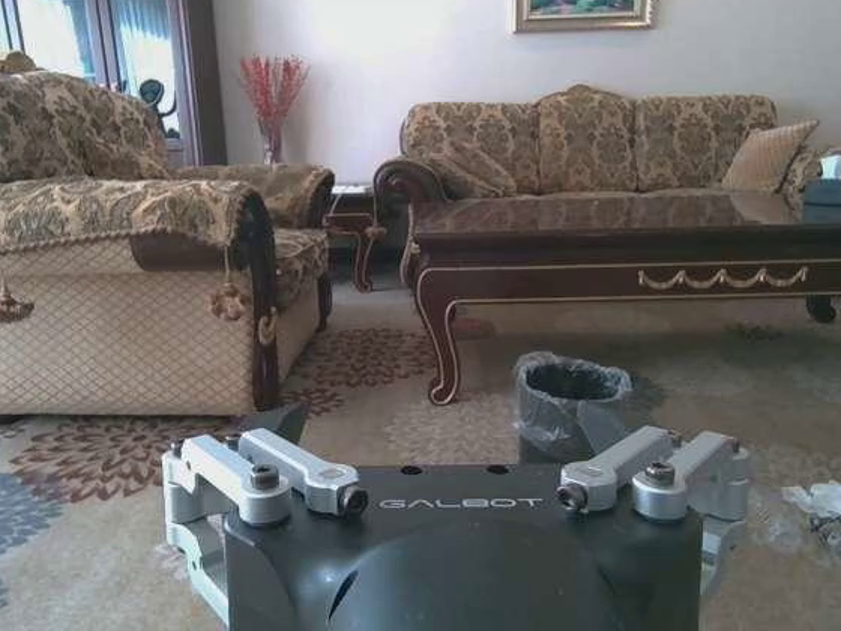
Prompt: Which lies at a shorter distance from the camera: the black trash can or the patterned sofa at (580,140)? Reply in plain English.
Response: the black trash can

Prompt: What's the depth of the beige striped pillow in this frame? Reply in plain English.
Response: I'd estimate 293.2 cm.

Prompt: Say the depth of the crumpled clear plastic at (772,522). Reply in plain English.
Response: Estimated at 115.4 cm.

